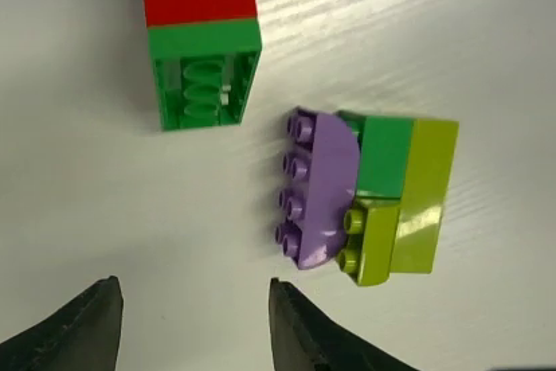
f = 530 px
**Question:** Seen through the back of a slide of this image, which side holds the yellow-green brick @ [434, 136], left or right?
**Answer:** left

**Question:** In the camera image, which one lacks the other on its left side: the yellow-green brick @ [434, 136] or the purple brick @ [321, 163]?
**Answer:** the purple brick

